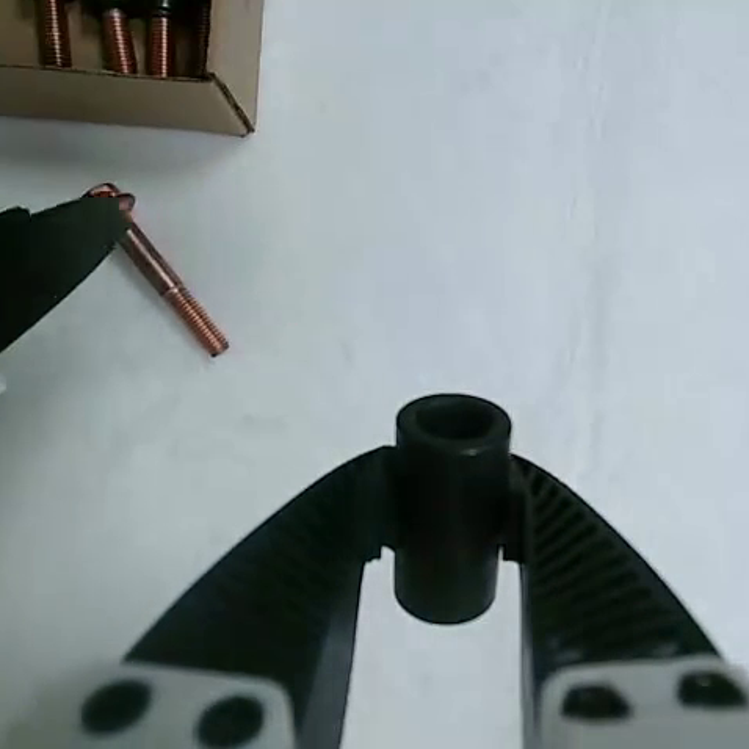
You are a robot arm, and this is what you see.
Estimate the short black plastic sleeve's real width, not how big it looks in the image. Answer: 2.0 centimeters.
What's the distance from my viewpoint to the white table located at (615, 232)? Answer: 27.9 centimeters.
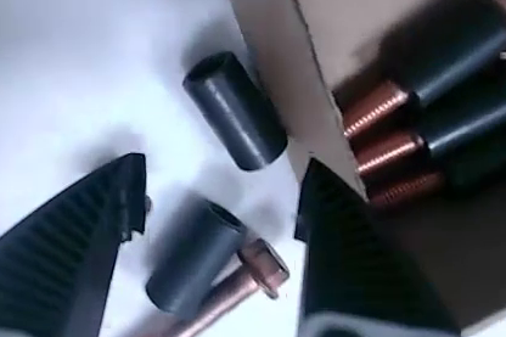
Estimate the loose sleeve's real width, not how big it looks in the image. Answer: 1.8 centimeters.
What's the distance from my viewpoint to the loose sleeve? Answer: 15.6 centimeters.
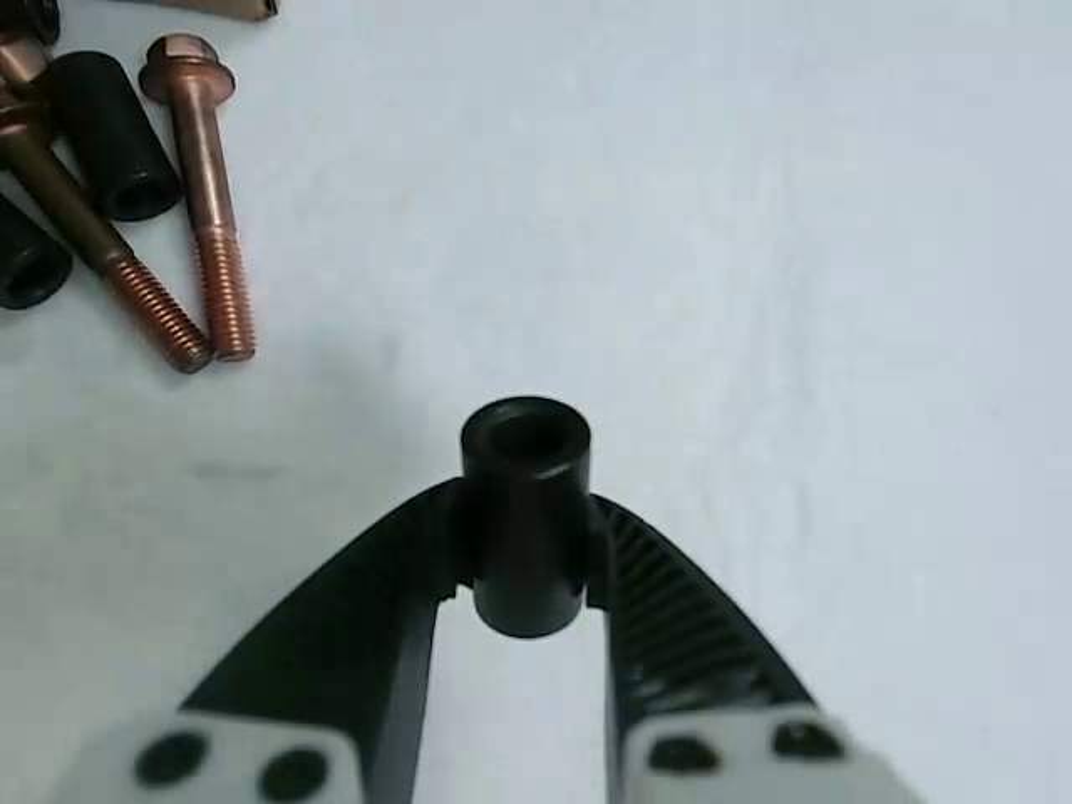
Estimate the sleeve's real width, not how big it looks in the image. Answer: 2.3 centimeters.
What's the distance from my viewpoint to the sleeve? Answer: 11.3 centimeters.
